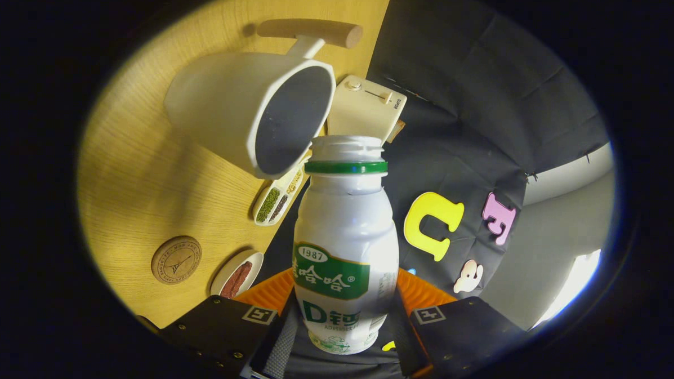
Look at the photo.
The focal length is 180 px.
1. I'd like the distance from the camera to the point at (458, 72).
25.1 inches
2. does the point at (425, 139) exceed 60 inches in distance from the camera
No
3. The point at (384, 60) — depth?
31.9 inches
4. Guess how far the point at (337, 177) is from the lens.
3.0 inches
